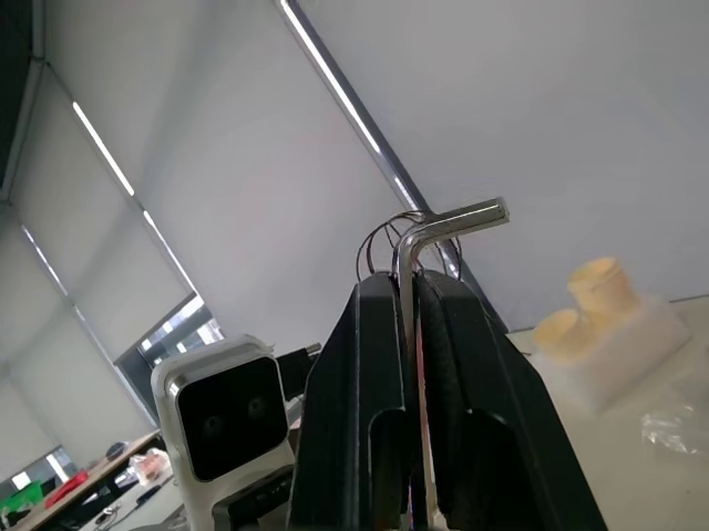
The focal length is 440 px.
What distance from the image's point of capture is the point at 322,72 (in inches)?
39.36

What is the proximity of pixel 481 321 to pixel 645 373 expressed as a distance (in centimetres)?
49.5

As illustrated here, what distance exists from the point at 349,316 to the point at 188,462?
11.9 centimetres

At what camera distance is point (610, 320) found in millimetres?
493

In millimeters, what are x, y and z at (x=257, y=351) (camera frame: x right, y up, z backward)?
(-38, -35, -179)

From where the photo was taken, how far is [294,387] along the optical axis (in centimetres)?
19.2

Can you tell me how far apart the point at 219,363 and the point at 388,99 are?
0.811 meters

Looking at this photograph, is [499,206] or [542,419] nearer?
[542,419]

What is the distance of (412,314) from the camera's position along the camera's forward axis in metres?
0.081

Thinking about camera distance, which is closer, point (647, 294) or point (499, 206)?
point (499, 206)

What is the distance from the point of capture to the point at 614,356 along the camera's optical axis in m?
0.470

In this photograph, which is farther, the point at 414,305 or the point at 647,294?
the point at 647,294

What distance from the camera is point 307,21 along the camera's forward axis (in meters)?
0.950

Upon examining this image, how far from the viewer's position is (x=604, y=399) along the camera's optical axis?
0.455 metres

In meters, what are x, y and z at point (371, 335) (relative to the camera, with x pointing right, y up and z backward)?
(0.004, -0.011, -0.071)

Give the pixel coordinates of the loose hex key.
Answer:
(442, 228)

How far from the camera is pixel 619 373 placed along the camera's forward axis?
465 millimetres

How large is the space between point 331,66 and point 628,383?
0.844 metres
